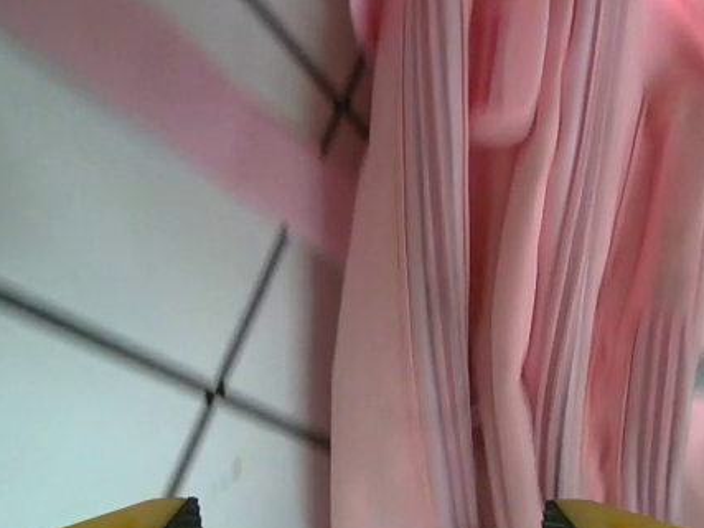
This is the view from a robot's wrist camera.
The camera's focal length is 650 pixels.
- What's the distance to the point at x=183, y=99 from the camera position, in mm?
- 168 millimeters
- The point at x=213, y=256 is less than 100 millimeters from camera, true? True or false?
- false
- camera to the point at x=94, y=507 distance pls
I need it in mm.
- 159 millimeters
- depth of the point at x=526, y=509
I need it in mm.
- 166 millimeters
- How far do you reckon the point at x=183, y=99 is from the point at x=213, y=256, in mm?
- 42 millimeters
- If I'm looking through this camera, how far away is the point at x=337, y=96, in mm?
- 213 millimeters
